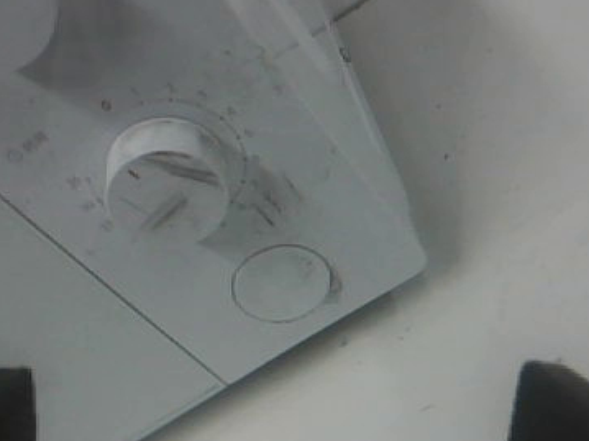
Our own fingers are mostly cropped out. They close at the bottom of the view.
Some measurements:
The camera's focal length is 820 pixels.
Measured at the fingertips, my distance to the round white push button at x=283, y=287 is 16.9 cm.
